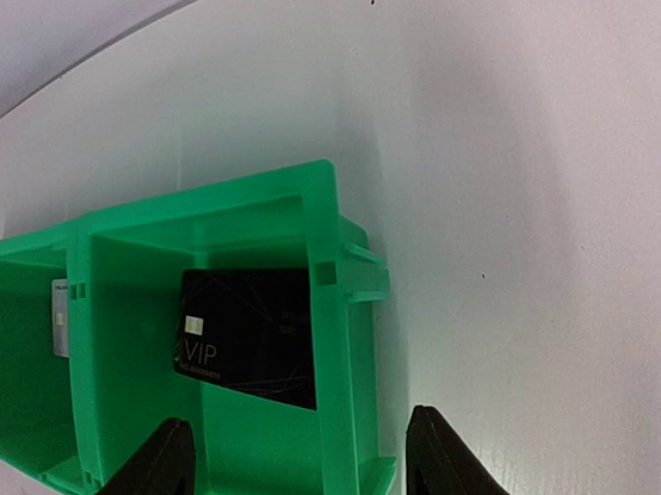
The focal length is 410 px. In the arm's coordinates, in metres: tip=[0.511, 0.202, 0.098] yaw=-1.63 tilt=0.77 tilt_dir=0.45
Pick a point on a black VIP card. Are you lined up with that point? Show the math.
Black VIP card: pixel (247, 336)
Where the gripper would land if it went straight down: (320, 419)
Offset right in the picture ≈ -0.054 m
Offset up in the picture ≈ 0.021 m
Picture right, in the arm's axes = (cos(yaw), sin(yaw)) = (cos(-1.63), sin(-1.63)) = (-0.059, -0.998)
Picture up, in the arm's axes = (-sin(yaw), cos(yaw)) = (0.998, -0.059)
Move = offset right × picture right + offset up × picture up = -0.054 × (-0.059, -0.998) + 0.021 × (0.998, -0.059) = (0.024, 0.053) m
Goal = tip + move = (0.511, 0.202) + (0.024, 0.053) = (0.535, 0.255) m
Distance to move = √(0.024² + 0.053²) = 0.058 m
Lined up (within 0.02 m)? 0.058 ≥ 0.02, so no
